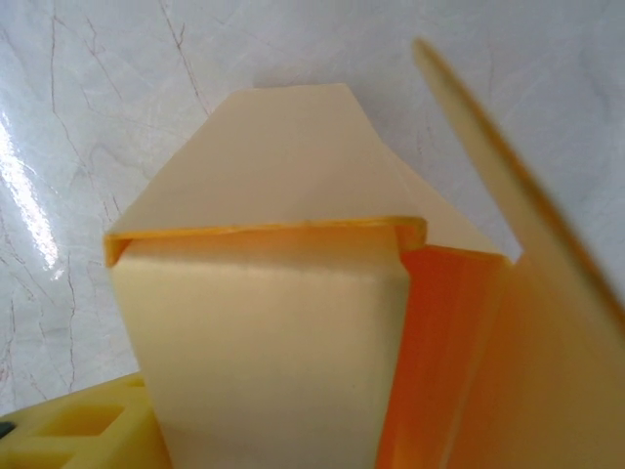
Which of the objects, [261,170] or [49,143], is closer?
[261,170]

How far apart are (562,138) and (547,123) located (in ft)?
0.044

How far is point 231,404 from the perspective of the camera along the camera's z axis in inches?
2.41

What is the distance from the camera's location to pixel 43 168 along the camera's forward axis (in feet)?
0.475

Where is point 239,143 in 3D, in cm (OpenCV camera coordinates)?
(-1.5, -2.0, 8.4)

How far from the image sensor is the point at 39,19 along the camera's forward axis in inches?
4.97

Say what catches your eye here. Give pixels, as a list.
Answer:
- loose panel [518,205]

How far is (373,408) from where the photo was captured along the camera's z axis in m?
0.060

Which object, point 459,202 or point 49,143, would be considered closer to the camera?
point 49,143

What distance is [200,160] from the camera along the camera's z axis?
0.242ft

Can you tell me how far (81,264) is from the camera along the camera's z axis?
16.3cm

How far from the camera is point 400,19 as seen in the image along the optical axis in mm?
149

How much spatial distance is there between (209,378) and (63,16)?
13.5cm

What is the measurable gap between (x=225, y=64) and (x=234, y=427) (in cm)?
12.6

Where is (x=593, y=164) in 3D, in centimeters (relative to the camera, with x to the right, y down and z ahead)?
(14.7, -3.7, 19.6)

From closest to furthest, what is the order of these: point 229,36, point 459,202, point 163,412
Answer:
1. point 163,412
2. point 229,36
3. point 459,202

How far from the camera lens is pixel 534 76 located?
6.69 inches

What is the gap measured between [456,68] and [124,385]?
0.542 feet
